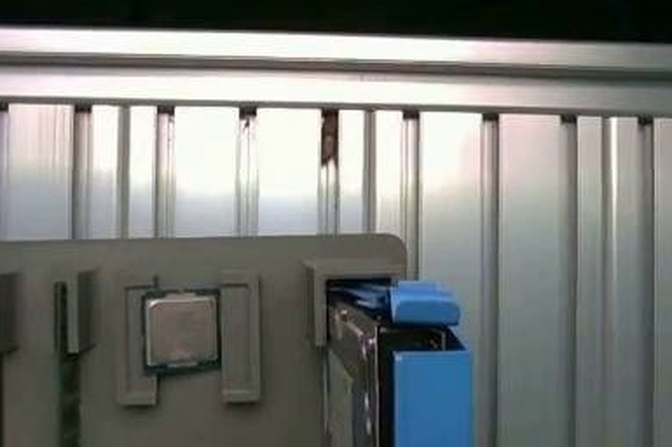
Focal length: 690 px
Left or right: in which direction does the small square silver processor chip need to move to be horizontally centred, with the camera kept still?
right
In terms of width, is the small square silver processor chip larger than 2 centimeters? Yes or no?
Yes.
